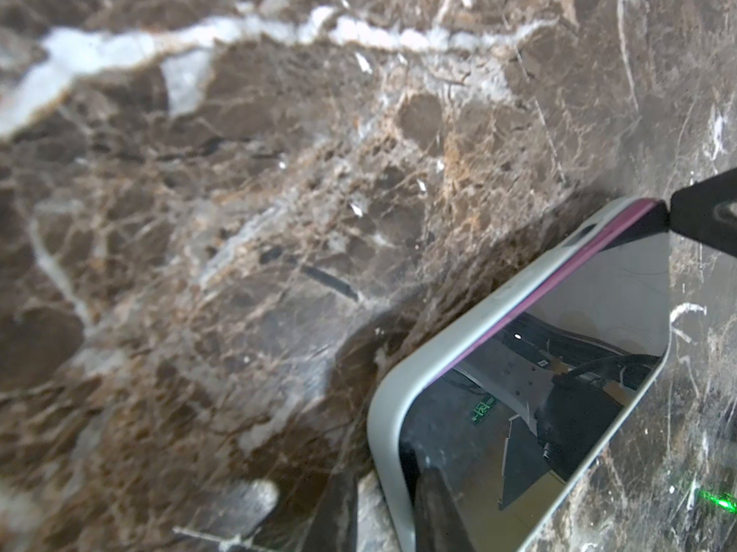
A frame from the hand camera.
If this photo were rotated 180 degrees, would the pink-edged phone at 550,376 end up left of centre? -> yes
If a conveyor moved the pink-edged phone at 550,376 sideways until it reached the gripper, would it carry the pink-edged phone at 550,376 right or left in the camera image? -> left
